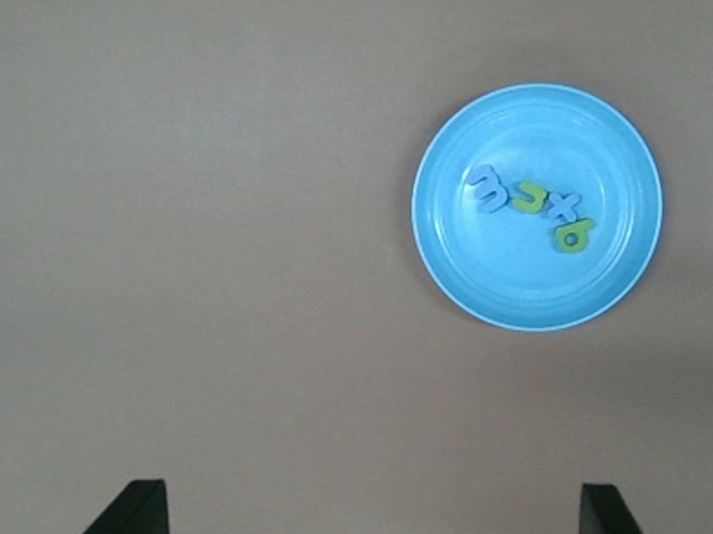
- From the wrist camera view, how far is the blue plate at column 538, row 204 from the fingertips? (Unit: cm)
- 44.1 centimeters
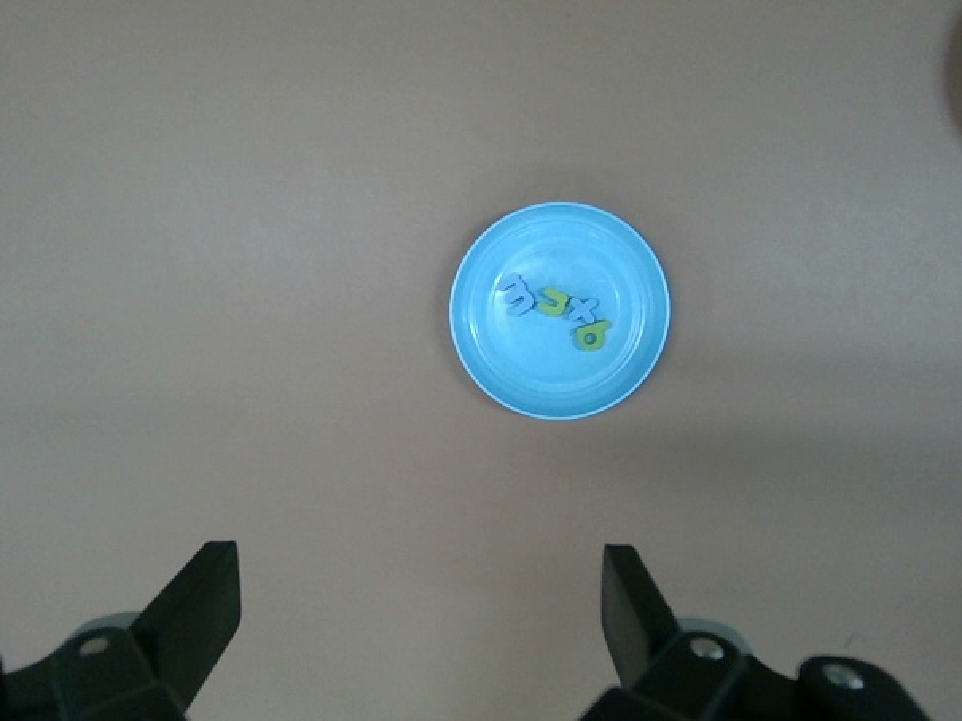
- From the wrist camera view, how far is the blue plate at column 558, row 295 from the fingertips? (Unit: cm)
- 44.0 centimeters
